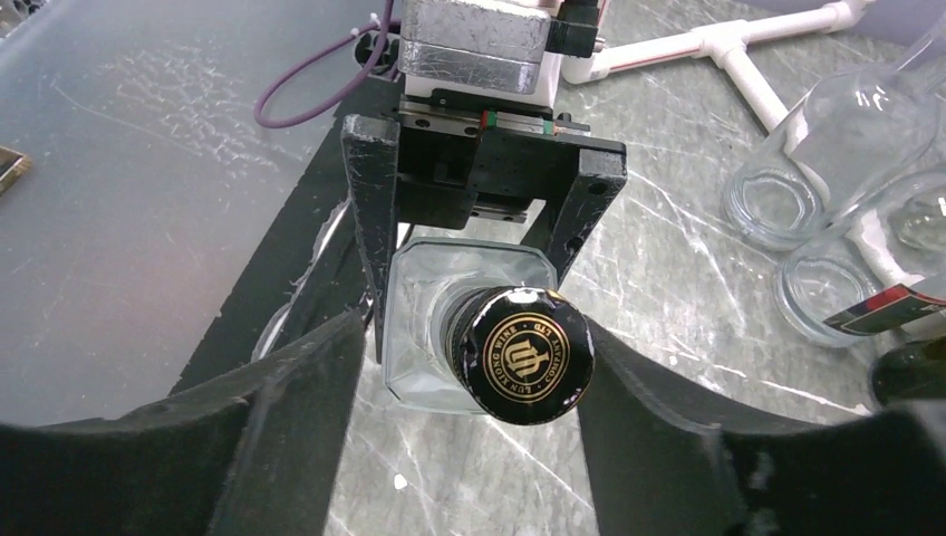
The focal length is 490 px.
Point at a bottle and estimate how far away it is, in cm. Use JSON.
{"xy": [858, 128], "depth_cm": 36.4}
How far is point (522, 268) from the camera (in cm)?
18.7
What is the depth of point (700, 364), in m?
0.412
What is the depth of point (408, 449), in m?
0.369
